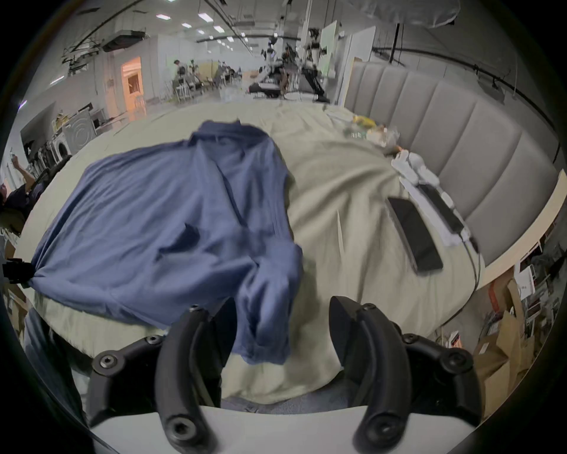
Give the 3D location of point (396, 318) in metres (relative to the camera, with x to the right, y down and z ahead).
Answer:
(0.135, 0.109, 0.152)

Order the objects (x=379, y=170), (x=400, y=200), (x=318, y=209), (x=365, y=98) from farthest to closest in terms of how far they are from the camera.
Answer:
(x=365, y=98), (x=379, y=170), (x=400, y=200), (x=318, y=209)

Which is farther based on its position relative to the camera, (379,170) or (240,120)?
(240,120)

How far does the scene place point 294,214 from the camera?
0.771 feet

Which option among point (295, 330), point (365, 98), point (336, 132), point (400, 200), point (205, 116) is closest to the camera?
point (295, 330)

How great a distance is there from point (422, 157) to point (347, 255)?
525 mm

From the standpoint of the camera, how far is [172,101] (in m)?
3.325

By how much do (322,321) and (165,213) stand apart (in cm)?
25.4

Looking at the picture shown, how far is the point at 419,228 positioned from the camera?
0.790 ft

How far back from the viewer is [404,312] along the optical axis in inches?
6.15

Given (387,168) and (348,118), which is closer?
(387,168)

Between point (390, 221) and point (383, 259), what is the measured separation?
3.42 inches

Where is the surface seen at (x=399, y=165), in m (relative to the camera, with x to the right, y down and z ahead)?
(0.317, -0.167, 0.368)

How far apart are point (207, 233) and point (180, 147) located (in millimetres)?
293

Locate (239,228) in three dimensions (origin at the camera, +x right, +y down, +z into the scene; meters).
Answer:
(-0.051, 0.002, 0.190)

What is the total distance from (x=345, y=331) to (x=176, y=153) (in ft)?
1.444

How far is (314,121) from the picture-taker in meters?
0.523

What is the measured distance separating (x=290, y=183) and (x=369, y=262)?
179 millimetres

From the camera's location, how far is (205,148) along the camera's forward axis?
1.026 ft

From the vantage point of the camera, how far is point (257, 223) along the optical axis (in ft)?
0.713

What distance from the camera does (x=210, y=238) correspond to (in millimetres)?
186

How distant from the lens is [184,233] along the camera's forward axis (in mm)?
182

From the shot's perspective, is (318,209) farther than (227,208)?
Yes
